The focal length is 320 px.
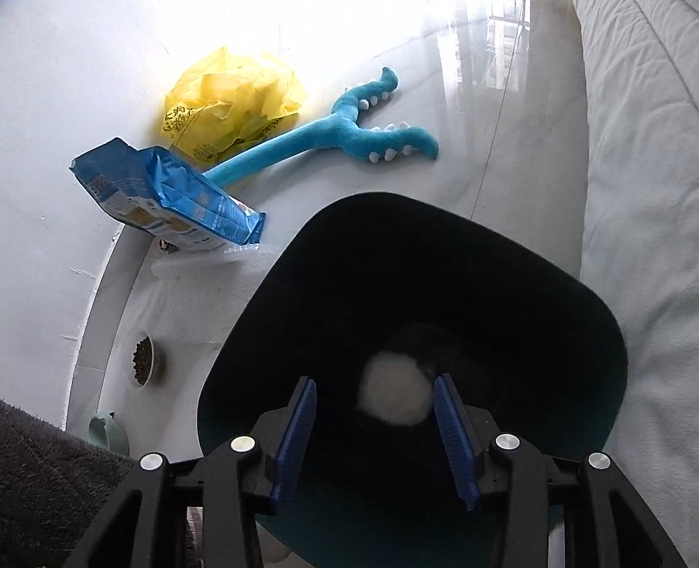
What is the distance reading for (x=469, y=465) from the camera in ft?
0.22

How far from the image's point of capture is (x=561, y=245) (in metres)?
0.41

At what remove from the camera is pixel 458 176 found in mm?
502

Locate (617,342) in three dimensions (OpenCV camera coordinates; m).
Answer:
(0.140, 0.030, 0.123)

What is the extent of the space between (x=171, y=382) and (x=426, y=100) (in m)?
0.77

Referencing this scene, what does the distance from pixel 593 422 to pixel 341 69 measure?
871 mm

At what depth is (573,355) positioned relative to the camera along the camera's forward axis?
155 millimetres

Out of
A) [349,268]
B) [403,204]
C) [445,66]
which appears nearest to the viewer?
[403,204]

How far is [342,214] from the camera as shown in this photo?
20.3 cm

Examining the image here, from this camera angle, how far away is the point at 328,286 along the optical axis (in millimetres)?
231

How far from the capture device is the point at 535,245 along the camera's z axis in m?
0.43

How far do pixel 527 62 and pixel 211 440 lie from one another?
0.91m

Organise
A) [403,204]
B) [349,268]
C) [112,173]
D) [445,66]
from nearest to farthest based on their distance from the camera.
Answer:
[403,204] → [349,268] → [112,173] → [445,66]

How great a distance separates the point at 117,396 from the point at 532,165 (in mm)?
1011

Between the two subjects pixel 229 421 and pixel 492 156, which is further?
pixel 492 156

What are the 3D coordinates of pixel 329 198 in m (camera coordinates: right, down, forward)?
(-0.037, -0.152, 0.562)

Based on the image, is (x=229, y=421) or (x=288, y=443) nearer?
(x=288, y=443)

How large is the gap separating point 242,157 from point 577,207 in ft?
2.06

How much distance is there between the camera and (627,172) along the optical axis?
14.7 cm

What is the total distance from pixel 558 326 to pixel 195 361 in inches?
22.43

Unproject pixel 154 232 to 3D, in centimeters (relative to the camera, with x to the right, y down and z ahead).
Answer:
(-36.4, -9.7, 51.1)

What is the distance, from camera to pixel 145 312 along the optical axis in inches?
24.78
